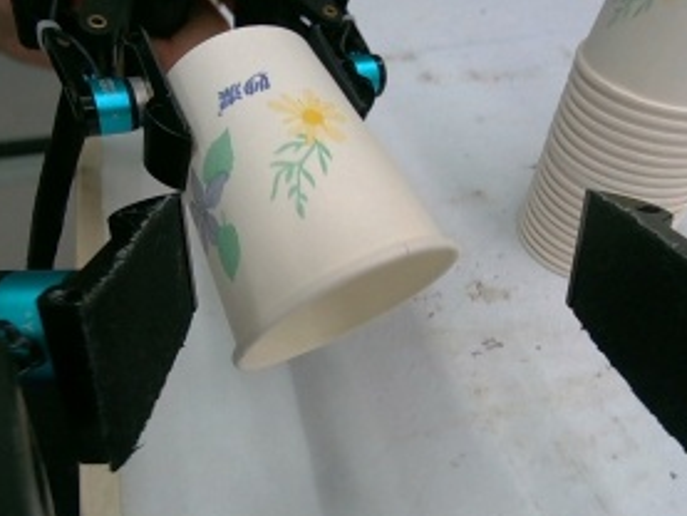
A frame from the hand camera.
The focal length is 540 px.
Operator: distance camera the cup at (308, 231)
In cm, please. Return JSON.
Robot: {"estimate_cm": 12.5}
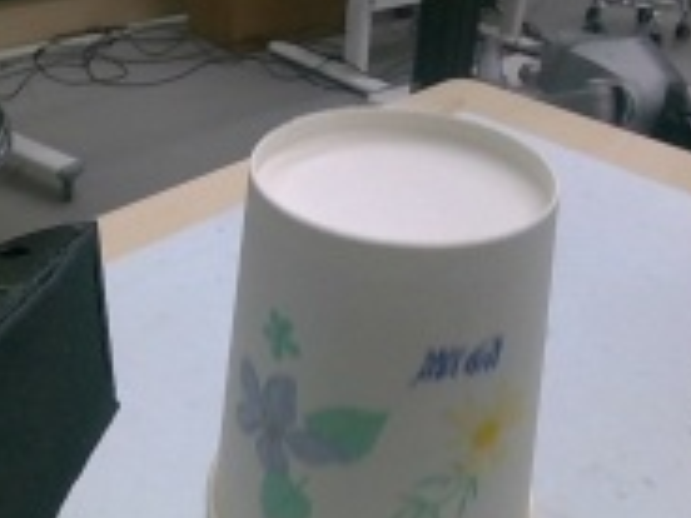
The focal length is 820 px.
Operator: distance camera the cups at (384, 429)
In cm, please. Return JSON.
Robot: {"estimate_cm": 13.3}
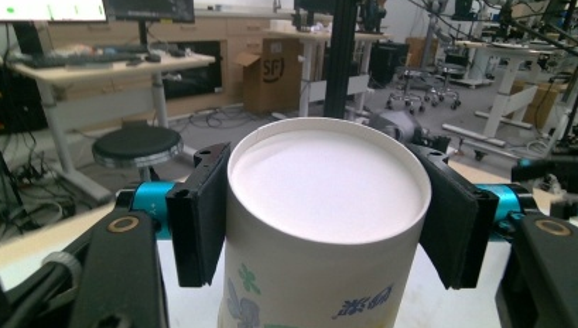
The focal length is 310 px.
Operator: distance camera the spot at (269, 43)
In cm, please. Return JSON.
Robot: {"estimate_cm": 250.2}
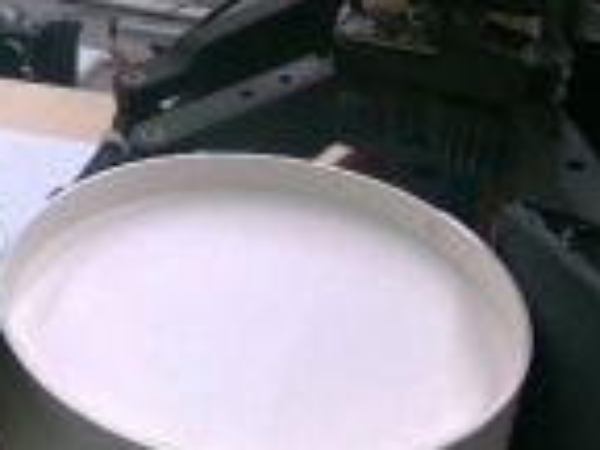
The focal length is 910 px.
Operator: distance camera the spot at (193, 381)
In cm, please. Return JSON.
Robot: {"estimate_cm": 8.3}
